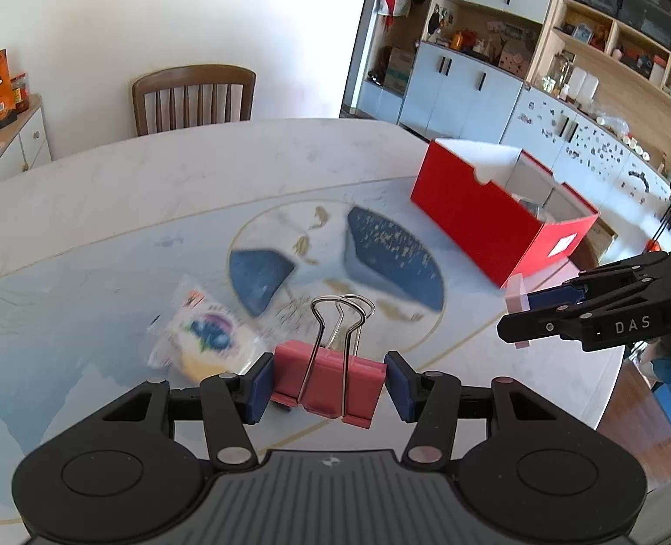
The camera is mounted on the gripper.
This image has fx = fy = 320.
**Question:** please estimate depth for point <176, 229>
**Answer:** 13.9 in.

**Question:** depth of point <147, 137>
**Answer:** 20.2 in.

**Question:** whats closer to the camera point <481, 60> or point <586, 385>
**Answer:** Point <586, 385>.

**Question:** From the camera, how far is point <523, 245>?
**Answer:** 13.4 in.

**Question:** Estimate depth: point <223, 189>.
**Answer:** 16.8 in.

